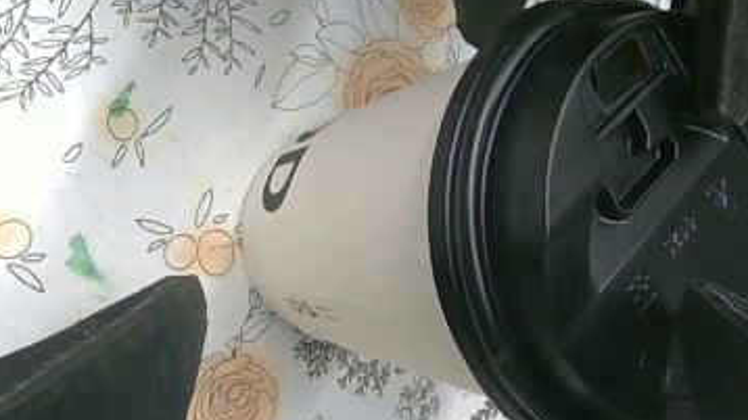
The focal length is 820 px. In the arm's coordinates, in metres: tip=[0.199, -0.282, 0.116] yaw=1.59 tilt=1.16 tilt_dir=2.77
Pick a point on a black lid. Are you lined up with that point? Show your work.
Black lid: at (583, 197)
Spot straight below the gripper: (442, 298)
Error right in the picture ≈ 0.006 m
Error up in the picture ≈ 0.017 m
Picture right, in the arm's axes = (cos(yaw), sin(yaw)) = (cos(1.59), sin(1.59)) = (-0.019, 1.000)
Picture up, in the arm's axes = (-sin(yaw), cos(yaw)) = (-1.000, -0.019)
Move = error right × picture right + error up × picture up = 0.006 × (-0.019, 1.000) + 0.017 × (-1.000, -0.019) = (-0.017, 0.006) m
Goal = tip + move = (0.199, -0.282) + (-0.017, 0.006) = (0.182, -0.276) m
Length of the move = √((-0.017)² + 0.006²) = 0.018 m
Lined up (within 0.02 m)? 0.018 < 0.02, so yes
